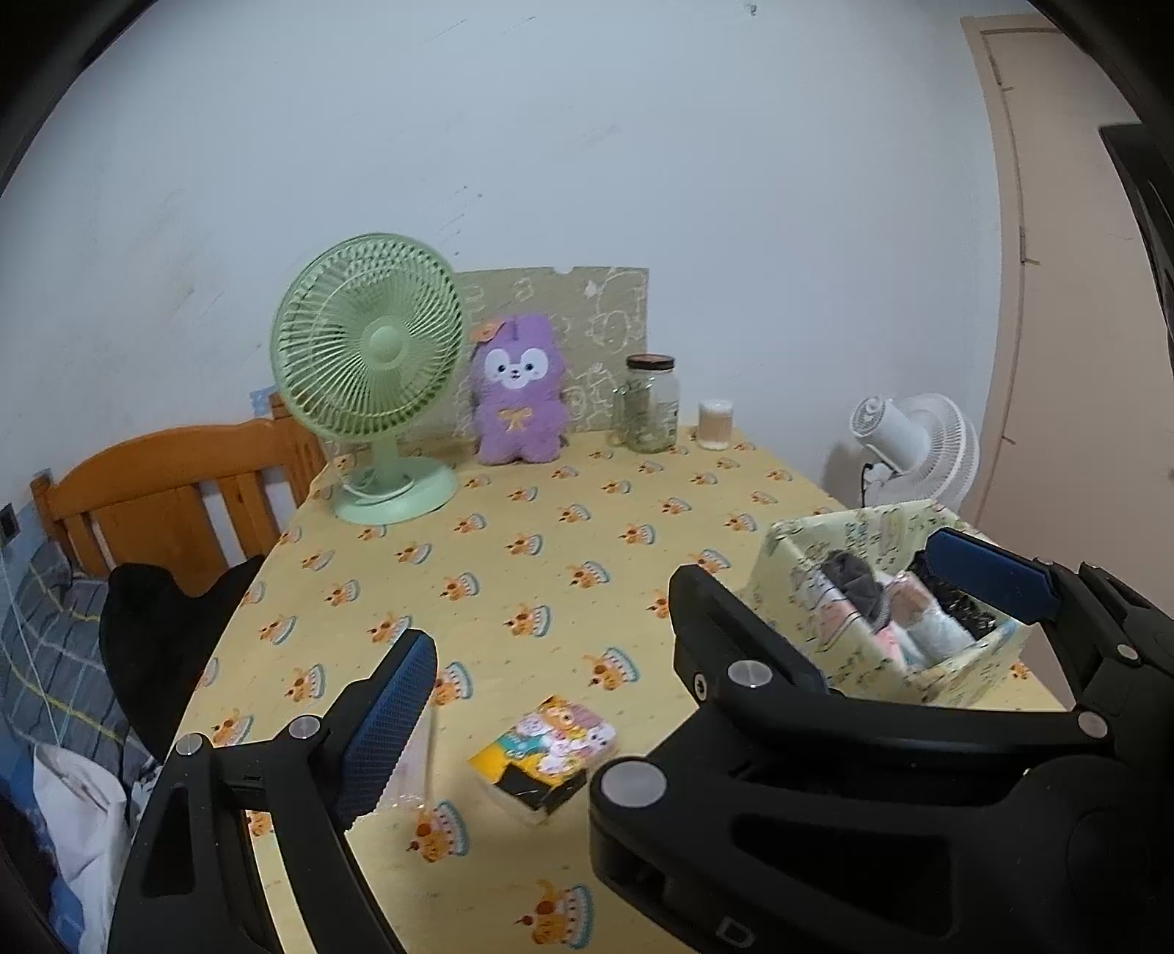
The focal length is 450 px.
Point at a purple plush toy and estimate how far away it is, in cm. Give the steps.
Position in the image: (518, 401)
Opposite edges: (474, 392), (563, 386)
Size in the image = √((563 - 474)² + (392 - 386)²) = 89 px
Actual size ≈ 12.8 cm
Distance = focal length · actual size / size in the image = 450 · 12.8 / 89 = 64.7 cm
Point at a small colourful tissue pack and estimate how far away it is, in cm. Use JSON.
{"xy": [547, 756], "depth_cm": 22.1}
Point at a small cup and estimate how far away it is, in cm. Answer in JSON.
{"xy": [716, 424], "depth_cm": 67.3}
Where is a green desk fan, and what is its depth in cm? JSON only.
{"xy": [371, 368], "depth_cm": 37.7}
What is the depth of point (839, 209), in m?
0.64
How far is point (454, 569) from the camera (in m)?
0.42
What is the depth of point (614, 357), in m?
0.71
